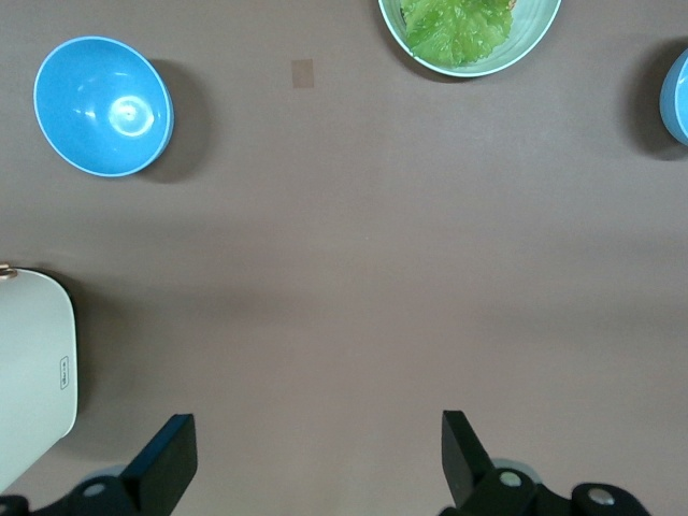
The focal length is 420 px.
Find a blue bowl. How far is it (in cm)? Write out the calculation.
Pixel: (101, 99)
Edge pixels: (57, 152), (147, 61)
Span in the image = √((147 - 57)² + (152 - 61)²) = 128 px
True span ≈ 13.3 cm
Distance = focal length · true span / span in the image = 420 · 13.3 / 128 = 43.6 cm
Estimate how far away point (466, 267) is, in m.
0.520
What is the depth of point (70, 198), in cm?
49.1
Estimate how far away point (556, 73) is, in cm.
47.0
